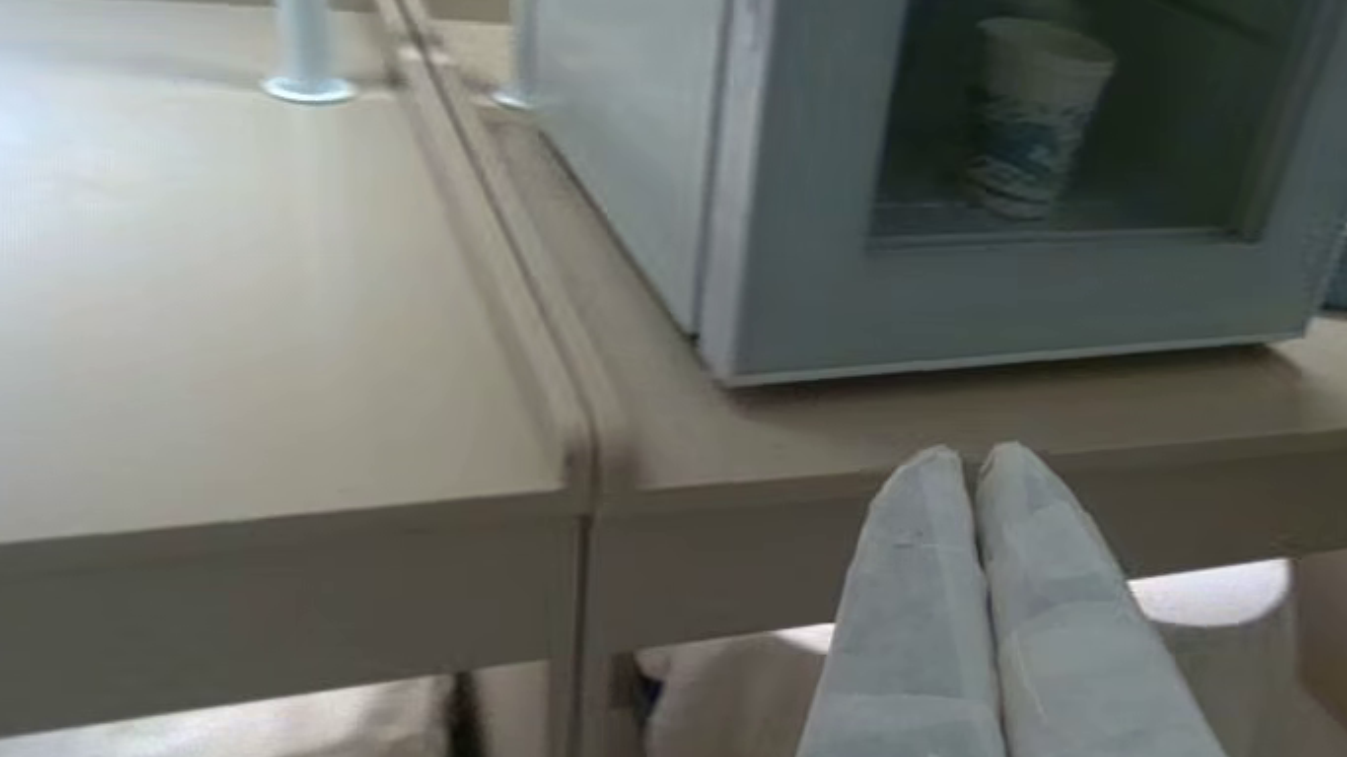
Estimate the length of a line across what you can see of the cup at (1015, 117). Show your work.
True size ≈ 6.0 cm
Edges: (977, 114), (1087, 123)
Apparent size = √((1087 - 977)² + (123 - 114)²) = 110 px
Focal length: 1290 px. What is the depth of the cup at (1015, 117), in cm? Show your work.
Distance from the camera = focal length · true size / apparent size = 1290 · 6.0 / 110 = 70.4 cm
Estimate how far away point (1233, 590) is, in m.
1.018
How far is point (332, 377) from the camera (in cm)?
59.4
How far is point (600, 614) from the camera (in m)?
0.617
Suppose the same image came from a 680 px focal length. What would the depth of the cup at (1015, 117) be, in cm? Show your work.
Distance from the camera = focal length · true size / apparent size = 680 · 6.0 / 110 = 37.1 cm
